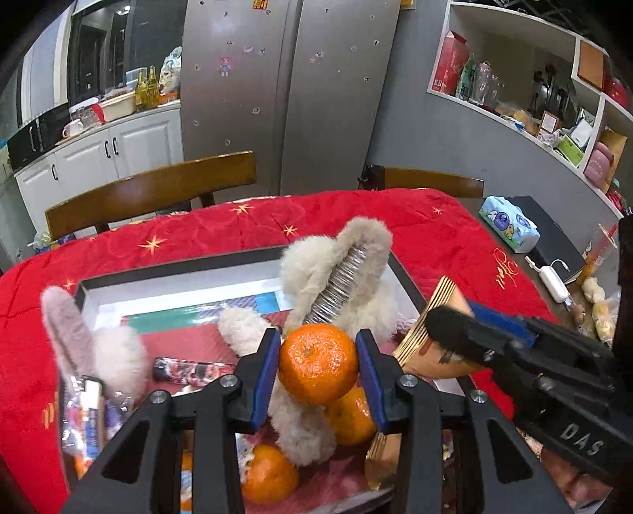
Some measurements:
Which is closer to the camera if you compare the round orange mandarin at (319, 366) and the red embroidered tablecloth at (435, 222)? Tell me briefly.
Looks like the round orange mandarin.
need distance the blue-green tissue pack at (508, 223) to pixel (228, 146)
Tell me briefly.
100.5 centimetres or so.
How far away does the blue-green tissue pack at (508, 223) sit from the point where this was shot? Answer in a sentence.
It's roughly 38.3 centimetres from the lens.
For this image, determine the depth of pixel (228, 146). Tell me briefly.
About 86.7 centimetres from the camera.
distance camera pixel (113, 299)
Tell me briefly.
Roughly 16.9 centimetres.
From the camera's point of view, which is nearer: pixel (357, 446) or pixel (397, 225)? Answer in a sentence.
Pixel (357, 446) is the nearer one.
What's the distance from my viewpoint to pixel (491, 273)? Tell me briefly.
Somewhere near 29.6 centimetres.
